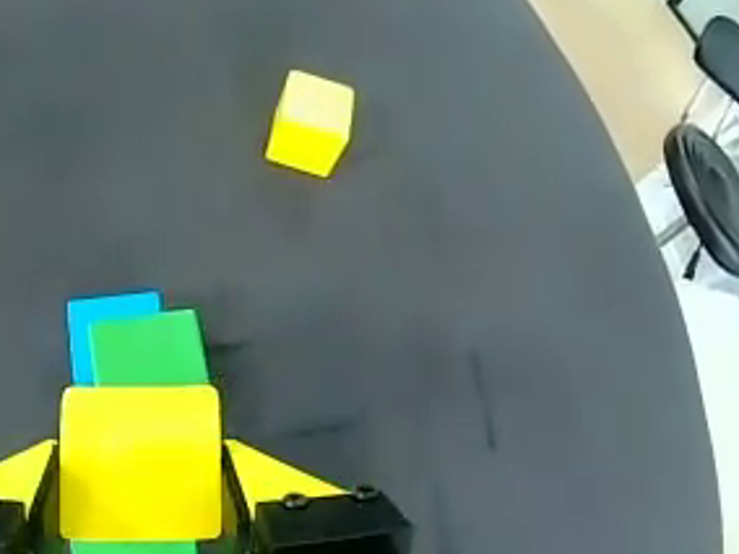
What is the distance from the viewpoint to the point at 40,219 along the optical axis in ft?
0.613

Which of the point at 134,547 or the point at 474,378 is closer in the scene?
the point at 134,547

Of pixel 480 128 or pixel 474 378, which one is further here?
pixel 480 128

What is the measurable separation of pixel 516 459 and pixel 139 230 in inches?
7.43

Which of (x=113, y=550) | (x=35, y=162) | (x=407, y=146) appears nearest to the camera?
(x=113, y=550)

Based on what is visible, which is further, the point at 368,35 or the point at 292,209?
the point at 368,35

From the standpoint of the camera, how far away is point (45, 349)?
170 mm

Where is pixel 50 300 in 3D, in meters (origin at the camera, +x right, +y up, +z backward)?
(-0.116, -0.010, -0.177)

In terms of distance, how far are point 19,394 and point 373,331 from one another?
5.44 inches

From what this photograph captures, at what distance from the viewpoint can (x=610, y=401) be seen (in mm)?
264

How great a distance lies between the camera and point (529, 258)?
0.276m

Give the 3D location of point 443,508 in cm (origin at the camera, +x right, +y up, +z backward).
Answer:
(3.6, -9.0, -20.8)

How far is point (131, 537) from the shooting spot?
9.3 cm

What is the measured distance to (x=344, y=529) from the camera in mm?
79

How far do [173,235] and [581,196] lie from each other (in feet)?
0.780

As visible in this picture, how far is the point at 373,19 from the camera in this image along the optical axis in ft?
1.022

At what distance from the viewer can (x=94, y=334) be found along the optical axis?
125 mm

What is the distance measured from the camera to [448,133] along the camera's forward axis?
11.41 inches

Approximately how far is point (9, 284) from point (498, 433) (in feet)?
0.688

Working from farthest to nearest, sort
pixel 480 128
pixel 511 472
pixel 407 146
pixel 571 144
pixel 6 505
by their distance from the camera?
1. pixel 571 144
2. pixel 480 128
3. pixel 407 146
4. pixel 511 472
5. pixel 6 505

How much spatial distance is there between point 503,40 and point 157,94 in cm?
24.5

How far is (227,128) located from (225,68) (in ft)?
0.128

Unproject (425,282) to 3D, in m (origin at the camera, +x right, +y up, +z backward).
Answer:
(0.025, -0.002, -0.245)
